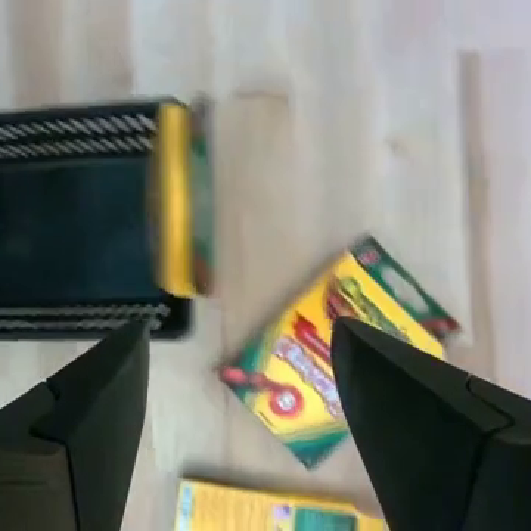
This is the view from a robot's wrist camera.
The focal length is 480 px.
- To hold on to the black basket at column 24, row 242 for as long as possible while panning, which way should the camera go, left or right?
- left
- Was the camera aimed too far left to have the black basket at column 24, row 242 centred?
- no
